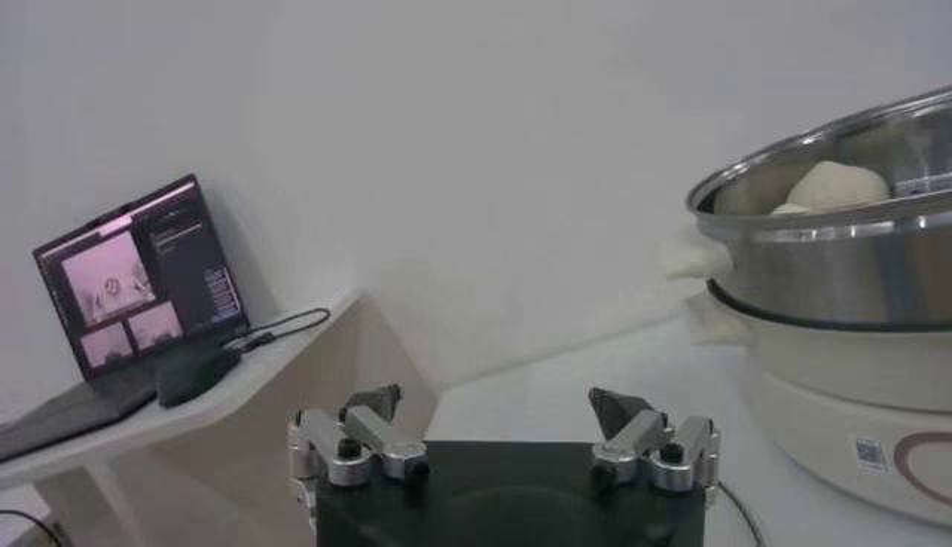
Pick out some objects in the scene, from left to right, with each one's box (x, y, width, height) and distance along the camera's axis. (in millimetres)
- black laptop: [0, 175, 248, 287]; 789 mm
- black computer mouse: [156, 348, 85, 59]; 516 mm
- white electric steamer pot: [660, 88, 292, 438]; 276 mm
- white steamed bun: [787, 161, 103, 49]; 408 mm

